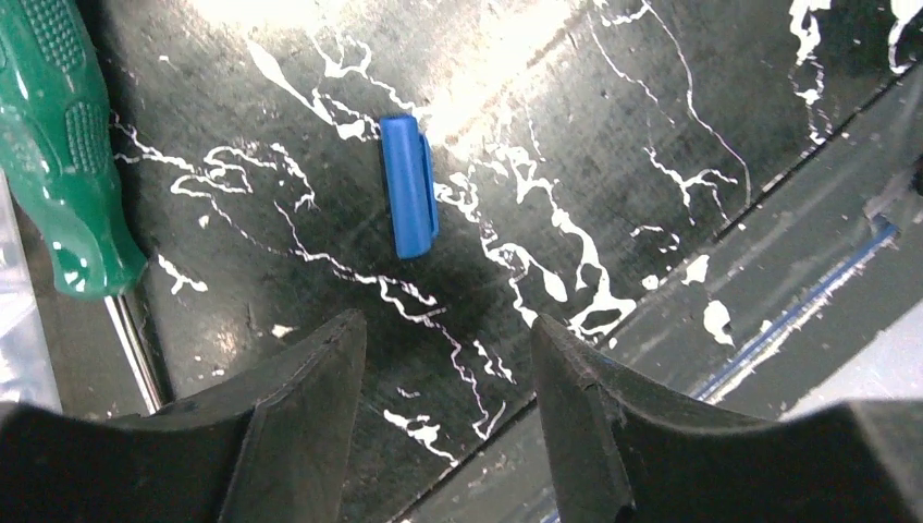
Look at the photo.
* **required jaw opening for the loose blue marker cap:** 1.5 centimeters
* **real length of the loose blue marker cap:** 4.3 centimeters
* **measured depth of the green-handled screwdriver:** 10.6 centimeters
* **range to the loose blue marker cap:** 14.2 centimeters
